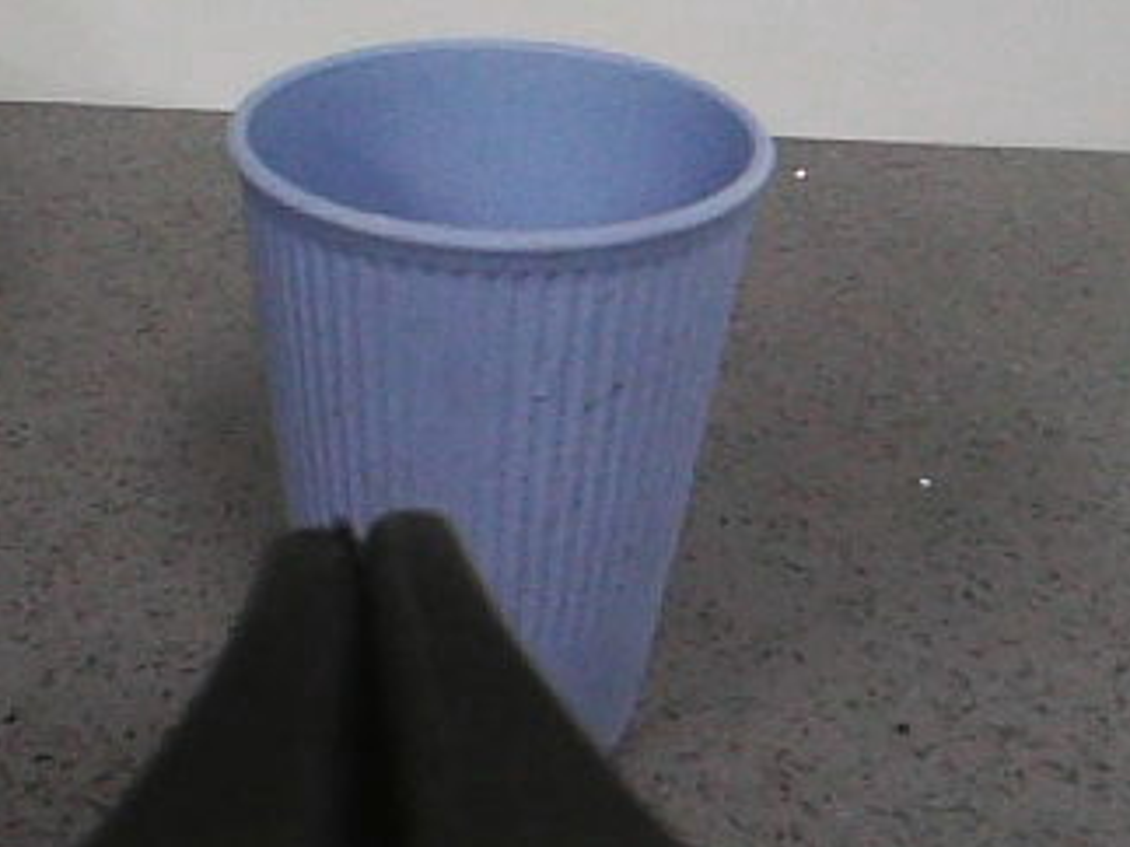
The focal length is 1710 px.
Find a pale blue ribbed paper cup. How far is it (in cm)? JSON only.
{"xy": [481, 341], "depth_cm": 22.6}
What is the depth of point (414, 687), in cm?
8.9
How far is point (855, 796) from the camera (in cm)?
27.4
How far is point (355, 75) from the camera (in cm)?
28.5
